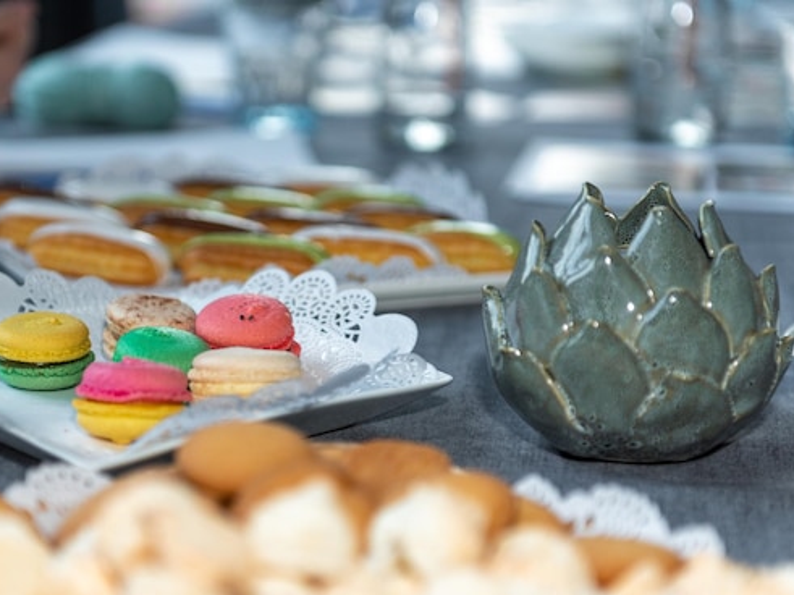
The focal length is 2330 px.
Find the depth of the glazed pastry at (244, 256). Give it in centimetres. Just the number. 122.3
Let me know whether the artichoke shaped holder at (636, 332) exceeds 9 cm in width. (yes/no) Yes.
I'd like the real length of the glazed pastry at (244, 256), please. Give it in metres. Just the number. 0.079
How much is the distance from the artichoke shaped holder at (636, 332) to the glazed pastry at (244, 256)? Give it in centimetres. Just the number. 32.8
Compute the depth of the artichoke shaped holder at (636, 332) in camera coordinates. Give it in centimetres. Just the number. 94.4
